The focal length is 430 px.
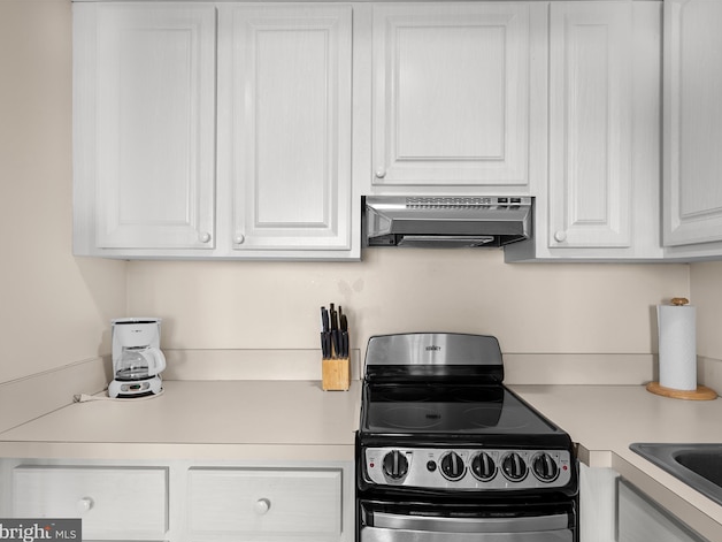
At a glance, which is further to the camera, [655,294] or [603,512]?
[655,294]

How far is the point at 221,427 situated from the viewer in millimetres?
1277

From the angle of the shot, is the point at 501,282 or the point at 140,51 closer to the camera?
the point at 140,51

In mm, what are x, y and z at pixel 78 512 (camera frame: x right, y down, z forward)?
(-772, 660, 1168)

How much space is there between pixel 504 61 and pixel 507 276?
2.80ft

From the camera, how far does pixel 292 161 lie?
1537 mm

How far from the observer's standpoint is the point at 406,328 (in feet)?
6.14

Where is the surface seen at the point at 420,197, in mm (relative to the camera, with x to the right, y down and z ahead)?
(211, -262, 1528)

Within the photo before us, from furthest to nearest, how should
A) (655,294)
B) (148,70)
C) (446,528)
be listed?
(655,294)
(148,70)
(446,528)

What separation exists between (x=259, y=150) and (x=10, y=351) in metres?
0.99

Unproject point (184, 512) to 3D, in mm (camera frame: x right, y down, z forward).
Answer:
(-489, 669, 1185)

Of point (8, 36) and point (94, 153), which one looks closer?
point (8, 36)

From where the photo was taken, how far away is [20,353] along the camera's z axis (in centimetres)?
131

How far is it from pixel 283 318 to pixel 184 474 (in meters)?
0.79

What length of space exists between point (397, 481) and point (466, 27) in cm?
151

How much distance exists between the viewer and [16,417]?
1277mm

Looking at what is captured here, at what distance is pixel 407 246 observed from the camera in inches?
73.1

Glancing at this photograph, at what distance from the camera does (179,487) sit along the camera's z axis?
1190 mm

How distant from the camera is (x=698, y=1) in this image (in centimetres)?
140

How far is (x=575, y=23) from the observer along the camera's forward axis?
1.53m

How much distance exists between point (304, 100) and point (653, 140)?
1.26m

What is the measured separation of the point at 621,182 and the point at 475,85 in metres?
0.63

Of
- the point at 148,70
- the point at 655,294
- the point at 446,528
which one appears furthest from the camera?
the point at 655,294
